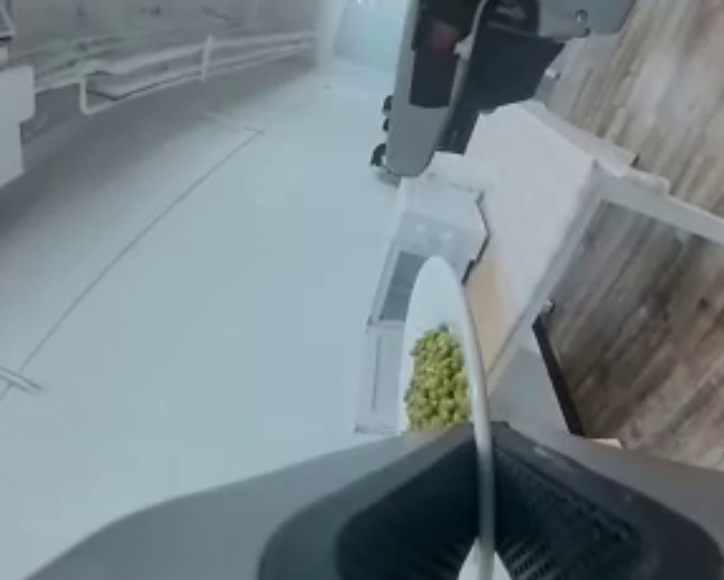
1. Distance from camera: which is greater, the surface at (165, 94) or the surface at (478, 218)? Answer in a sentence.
It would be the surface at (165, 94).
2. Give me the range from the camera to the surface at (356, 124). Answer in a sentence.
I'd estimate 4.0 meters.
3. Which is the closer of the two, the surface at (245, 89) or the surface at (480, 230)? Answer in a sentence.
I'd say the surface at (480, 230).
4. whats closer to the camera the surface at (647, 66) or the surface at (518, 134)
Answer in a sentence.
The closer one is the surface at (518, 134).
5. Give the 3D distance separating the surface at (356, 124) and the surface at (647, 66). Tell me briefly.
About 3.2 meters.
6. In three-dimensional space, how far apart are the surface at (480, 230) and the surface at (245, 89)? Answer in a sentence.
It comes to 4.1 meters.
